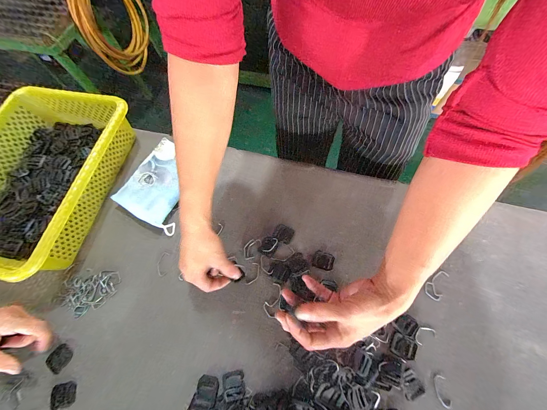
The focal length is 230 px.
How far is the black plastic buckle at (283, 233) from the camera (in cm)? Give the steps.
Edge pixels: (273, 230), (292, 237)
True size ≈ 3.7 cm
Size in pixels = √((292 - 273)² + (237 - 230)²) = 20 px
Depth = focal length · true size / size in pixels = 230 · 3.7 / 20 = 42.5 cm
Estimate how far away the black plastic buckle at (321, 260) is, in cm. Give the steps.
Edge pixels: (310, 256), (333, 264)
True size ≈ 4.2 cm
Size in pixels = √((333 - 310)² + (264 - 256)²) = 24 px
Depth = focal length · true size / size in pixels = 230 · 4.2 / 24 = 40.2 cm
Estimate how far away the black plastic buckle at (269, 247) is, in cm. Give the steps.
Edge pixels: (273, 237), (264, 255)
True size ≈ 3.5 cm
Size in pixels = √((273 - 264)² + (255 - 237)²) = 20 px
Depth = focal length · true size / size in pixels = 230 · 3.5 / 20 = 40.2 cm
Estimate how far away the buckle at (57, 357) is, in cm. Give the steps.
Edge pixels: (70, 346), (48, 369)
True size ≈ 4.9 cm
Size in pixels = √((70 - 48)² + (369 - 346)²) = 32 px
Depth = focal length · true size / size in pixels = 230 · 4.9 / 32 = 35.2 cm
